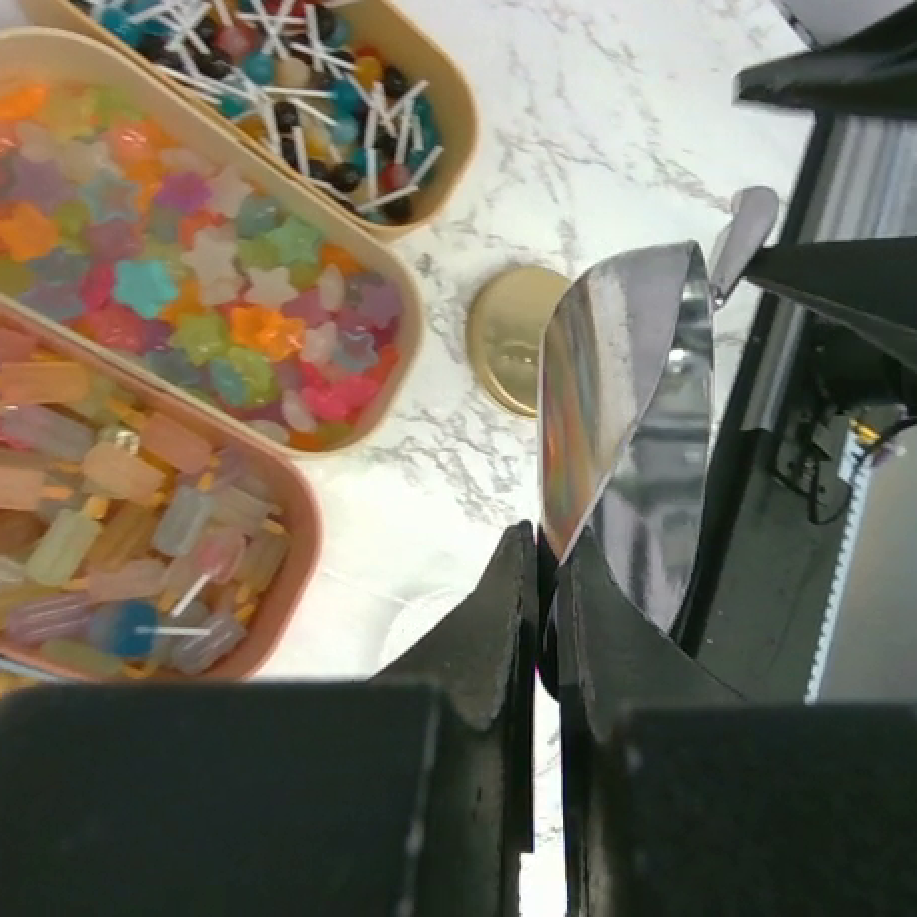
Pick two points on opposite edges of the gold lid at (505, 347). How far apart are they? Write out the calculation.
Actual span ~ 7.4 cm
Opposite edges: (493, 398), (526, 268)
Span in the image = sqrt((526 - 493)**2 + (398 - 268)**2) = 134 px
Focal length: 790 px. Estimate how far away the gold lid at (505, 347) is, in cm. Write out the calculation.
Distance from the camera = focal length * actual span / span in the image = 790 * 7.4 / 134 = 43.6 cm
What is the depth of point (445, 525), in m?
0.402
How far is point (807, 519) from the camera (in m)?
0.573
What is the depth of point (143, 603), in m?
0.301
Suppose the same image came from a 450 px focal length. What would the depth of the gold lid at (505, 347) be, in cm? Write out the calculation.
Distance from the camera = focal length * actual span / span in the image = 450 * 7.4 / 134 = 24.9 cm
